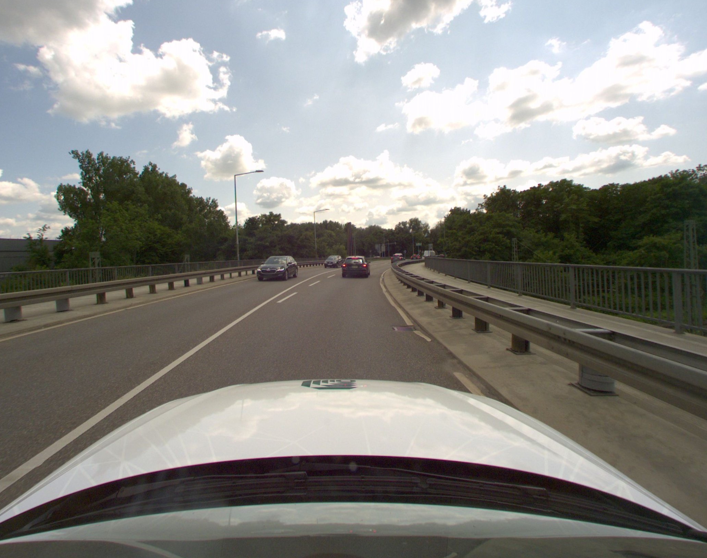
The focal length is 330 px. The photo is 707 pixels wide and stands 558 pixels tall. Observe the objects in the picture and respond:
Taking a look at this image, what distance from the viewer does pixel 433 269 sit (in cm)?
2676

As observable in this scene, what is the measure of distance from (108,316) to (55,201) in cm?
8125

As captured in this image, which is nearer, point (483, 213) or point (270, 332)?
point (270, 332)

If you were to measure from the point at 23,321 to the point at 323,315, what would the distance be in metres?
6.70

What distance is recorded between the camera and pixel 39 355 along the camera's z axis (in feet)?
15.7

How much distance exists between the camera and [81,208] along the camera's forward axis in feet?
207

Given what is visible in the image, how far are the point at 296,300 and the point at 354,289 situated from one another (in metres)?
4.17

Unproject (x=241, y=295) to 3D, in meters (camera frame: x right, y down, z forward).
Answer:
(-4.42, 0.62, 12.71)

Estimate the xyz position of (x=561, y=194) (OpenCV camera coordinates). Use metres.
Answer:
(42.86, -17.70, 72.40)

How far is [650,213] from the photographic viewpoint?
6416 centimetres

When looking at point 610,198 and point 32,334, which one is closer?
point 32,334

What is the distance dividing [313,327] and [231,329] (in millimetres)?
1706

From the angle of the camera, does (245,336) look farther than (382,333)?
No

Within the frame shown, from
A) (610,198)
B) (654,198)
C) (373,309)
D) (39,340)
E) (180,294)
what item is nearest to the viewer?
(39,340)

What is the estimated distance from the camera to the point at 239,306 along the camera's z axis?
10.0 metres

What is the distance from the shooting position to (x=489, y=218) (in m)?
67.0

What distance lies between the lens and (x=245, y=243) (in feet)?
182

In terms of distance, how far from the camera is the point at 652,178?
73.5m

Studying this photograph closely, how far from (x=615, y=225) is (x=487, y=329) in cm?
8472

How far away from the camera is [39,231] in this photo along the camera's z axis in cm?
6439

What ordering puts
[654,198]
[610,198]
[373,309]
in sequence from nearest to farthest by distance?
[373,309], [654,198], [610,198]

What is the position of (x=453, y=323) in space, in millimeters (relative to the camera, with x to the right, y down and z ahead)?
(1987, 875, 7061)

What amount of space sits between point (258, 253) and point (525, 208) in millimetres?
62963
